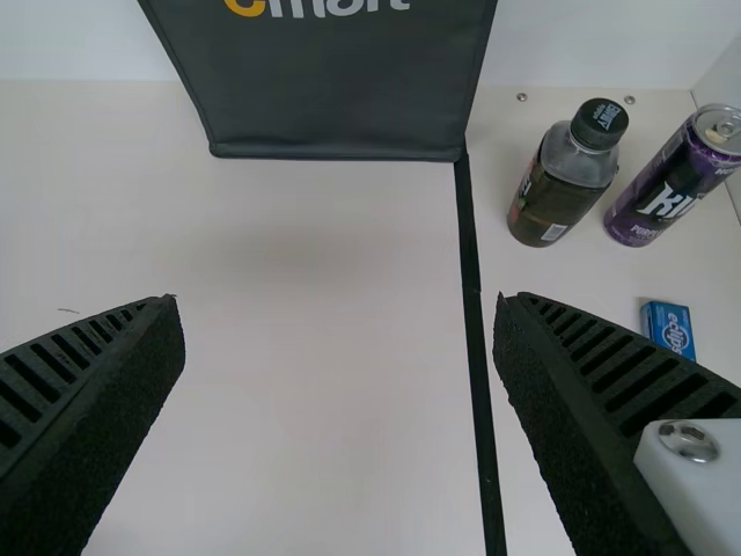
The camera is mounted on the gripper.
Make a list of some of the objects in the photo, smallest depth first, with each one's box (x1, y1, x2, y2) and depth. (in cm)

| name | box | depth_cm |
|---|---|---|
| purple soda can | [603, 104, 741, 247] | 36.9 |
| plastic bottle | [507, 98, 629, 247] | 37.9 |
| small blue box | [640, 301, 696, 361] | 43.7 |
| black emart bag | [139, 0, 497, 161] | 44.1 |

